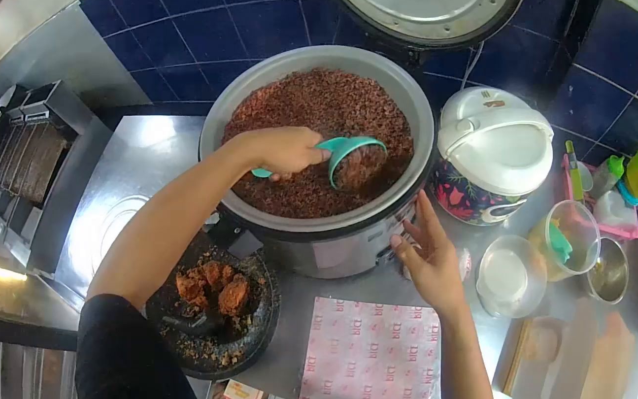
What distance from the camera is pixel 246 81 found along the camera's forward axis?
0.51 metres

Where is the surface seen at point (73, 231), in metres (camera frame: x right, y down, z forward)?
(-0.873, 0.098, 0.813)

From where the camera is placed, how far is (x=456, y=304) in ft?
1.09

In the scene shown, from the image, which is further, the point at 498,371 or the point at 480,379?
the point at 498,371

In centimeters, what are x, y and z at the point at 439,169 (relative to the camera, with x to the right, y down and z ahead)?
(24.5, -6.4, 58.4)

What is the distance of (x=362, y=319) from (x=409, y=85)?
459 millimetres

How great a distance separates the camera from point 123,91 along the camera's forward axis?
102.1 cm

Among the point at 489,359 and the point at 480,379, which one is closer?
the point at 480,379

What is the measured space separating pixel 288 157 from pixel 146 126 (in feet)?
3.38

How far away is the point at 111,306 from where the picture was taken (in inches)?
9.28

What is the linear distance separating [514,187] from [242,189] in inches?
17.85

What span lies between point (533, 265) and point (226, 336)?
688 millimetres

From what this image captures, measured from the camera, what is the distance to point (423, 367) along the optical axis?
52.7 cm

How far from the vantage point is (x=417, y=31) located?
1.356ft

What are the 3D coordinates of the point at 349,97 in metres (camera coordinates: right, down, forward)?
(0.057, -0.192, 0.547)

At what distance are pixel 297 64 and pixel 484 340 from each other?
2.230 feet

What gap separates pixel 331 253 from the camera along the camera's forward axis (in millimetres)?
594

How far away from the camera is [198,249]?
0.66m

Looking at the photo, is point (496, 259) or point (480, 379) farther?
point (496, 259)

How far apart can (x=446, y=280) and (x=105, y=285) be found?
383 mm

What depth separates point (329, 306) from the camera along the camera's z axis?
61.2cm
